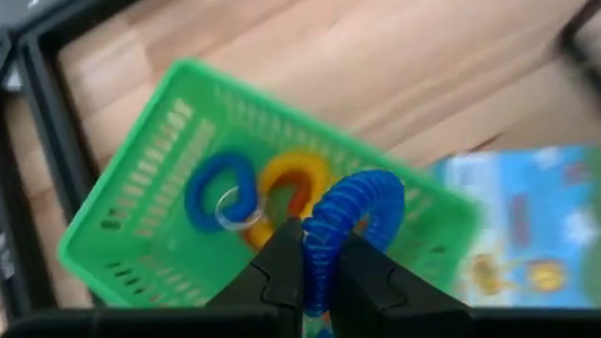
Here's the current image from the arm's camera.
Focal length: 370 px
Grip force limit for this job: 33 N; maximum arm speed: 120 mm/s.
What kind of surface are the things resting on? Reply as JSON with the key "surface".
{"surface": "light brown wood"}
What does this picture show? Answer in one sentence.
A black gripper holds a coiled blue ring over a green plastic basket with more colorful rings in it, next to a blurry, mostly blue, colorful item.
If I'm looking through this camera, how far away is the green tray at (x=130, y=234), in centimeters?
about 19 cm
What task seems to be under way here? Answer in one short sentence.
The gripper seems to be moving a coiled ring into or out of a basket.
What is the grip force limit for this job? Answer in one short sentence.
The grip force limit is 33 N.
